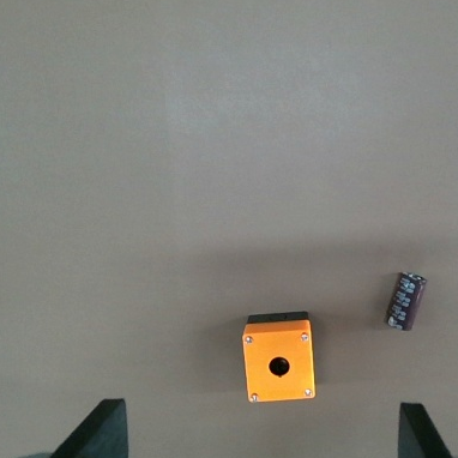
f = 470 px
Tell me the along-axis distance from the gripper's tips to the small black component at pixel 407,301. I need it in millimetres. 351 millimetres.
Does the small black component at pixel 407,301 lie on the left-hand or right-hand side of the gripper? Right.
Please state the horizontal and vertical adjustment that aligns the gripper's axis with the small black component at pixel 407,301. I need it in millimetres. Right 136 millimetres, down 44 millimetres.
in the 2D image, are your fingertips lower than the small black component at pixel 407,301 Yes.
